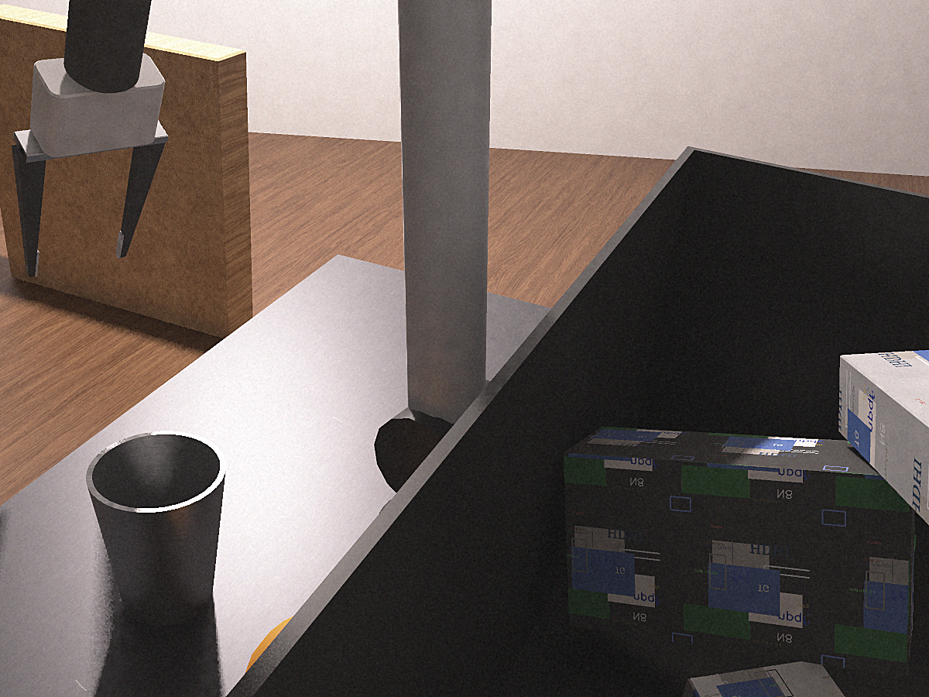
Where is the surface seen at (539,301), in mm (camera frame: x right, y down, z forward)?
(185, -116, 2423)

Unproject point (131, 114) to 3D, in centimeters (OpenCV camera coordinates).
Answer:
(-19.4, -13.6, 57.0)

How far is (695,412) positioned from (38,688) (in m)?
0.452

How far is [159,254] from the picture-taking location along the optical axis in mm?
2092

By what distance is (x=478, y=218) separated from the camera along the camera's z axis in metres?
0.472

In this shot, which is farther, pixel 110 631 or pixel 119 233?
pixel 119 233

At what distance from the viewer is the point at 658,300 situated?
0.653 m

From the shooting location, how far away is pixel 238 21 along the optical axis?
125.50 inches

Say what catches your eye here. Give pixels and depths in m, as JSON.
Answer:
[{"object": "cup", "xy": [162, 539], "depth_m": 0.491}]

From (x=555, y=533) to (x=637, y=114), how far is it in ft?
10.087

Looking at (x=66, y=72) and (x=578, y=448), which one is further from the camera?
(x=66, y=72)

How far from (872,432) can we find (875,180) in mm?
3391

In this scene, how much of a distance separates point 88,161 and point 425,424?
1781mm

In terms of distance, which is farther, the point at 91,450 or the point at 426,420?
the point at 91,450

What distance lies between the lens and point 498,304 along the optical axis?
0.897 metres

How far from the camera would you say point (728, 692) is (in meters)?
0.427

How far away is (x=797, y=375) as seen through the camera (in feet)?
2.160

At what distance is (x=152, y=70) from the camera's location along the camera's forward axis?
57.0 cm
